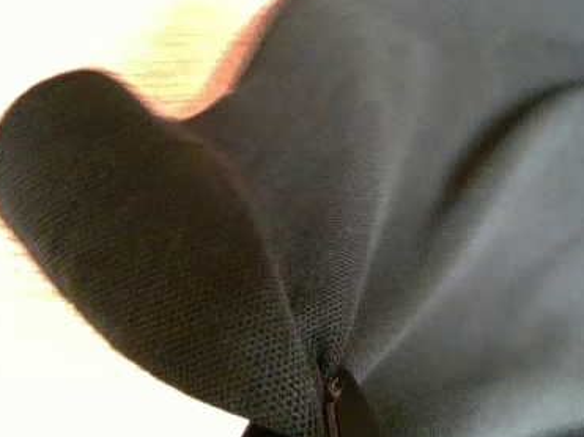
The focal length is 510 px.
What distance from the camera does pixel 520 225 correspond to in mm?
268

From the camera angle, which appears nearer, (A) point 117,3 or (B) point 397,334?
(A) point 117,3

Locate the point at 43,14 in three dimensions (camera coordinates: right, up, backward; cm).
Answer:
(-11.6, 9.6, -24.3)

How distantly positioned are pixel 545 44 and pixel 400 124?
0.082 meters

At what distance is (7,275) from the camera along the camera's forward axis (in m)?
0.279

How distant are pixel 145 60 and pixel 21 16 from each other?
60 millimetres

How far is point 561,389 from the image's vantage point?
0.284 metres

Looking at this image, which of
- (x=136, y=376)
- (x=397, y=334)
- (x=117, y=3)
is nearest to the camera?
(x=117, y=3)

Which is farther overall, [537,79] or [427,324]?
[427,324]

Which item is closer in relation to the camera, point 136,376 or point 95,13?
point 95,13

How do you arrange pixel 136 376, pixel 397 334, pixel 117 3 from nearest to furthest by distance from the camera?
pixel 117 3 < pixel 397 334 < pixel 136 376

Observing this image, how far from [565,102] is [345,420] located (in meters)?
0.237

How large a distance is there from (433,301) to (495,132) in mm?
94

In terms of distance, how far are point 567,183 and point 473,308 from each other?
0.276 feet

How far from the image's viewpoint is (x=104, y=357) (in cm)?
29.1

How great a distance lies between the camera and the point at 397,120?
0.250m

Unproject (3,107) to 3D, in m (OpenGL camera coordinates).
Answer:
(-0.140, 0.054, -0.254)

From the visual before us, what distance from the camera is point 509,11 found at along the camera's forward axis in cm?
23.9

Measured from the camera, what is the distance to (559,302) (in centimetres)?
27.8

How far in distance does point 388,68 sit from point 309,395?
0.646 feet

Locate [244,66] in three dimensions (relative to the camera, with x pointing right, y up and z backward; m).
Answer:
(-0.022, 0.073, -0.246)

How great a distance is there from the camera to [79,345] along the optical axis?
0.949 ft

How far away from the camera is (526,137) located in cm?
25.2
